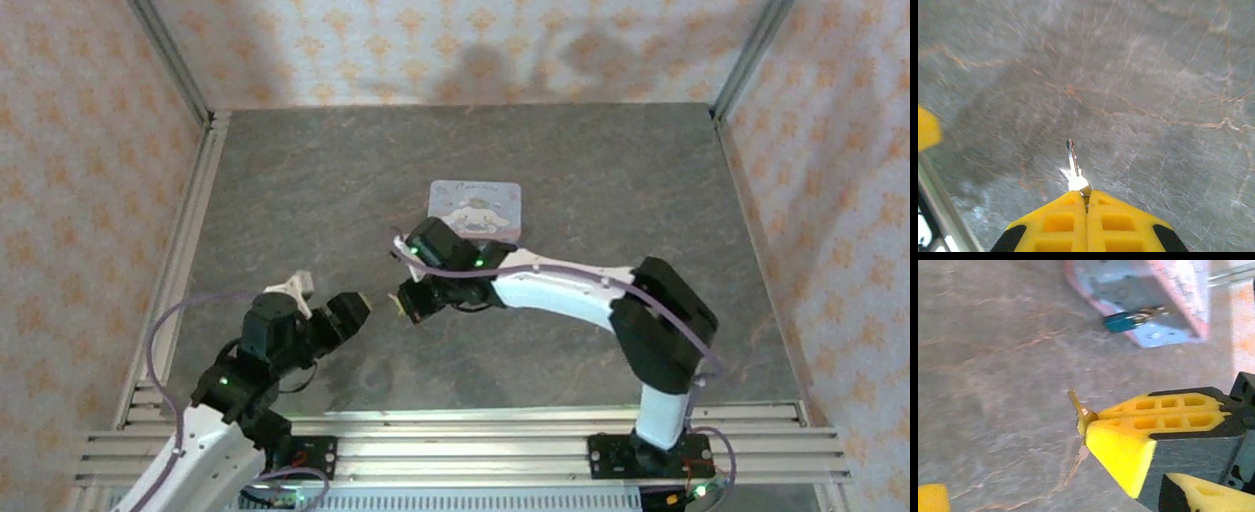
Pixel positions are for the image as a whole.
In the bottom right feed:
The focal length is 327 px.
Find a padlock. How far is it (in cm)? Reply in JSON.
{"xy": [1129, 321], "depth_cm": 32.7}
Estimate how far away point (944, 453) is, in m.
0.190
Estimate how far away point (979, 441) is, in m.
0.209
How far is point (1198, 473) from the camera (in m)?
0.142
